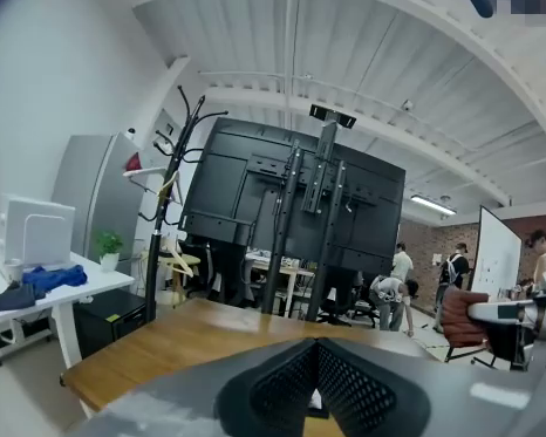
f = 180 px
Q: Could you check if pixel (336, 240) is closer to the camera than 100 cm? Return a boolean.
A: true
Q: which one is more distant pixel (352, 130) or pixel (234, 296)
A: Pixel (352, 130).
Q: Pixel (431, 239): less than 200 cm from camera? Return a boolean.
A: false
